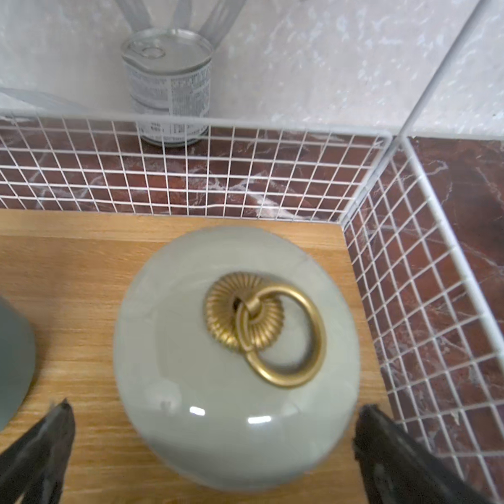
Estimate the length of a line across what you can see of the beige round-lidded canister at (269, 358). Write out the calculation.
Real size ≈ 7.0 cm
Opposite edges: (113, 358), (360, 358)
Size in the image = 360 − 113 = 247 px
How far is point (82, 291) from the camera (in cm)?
17.5
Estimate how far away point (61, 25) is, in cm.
25.2
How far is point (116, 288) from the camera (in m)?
0.177
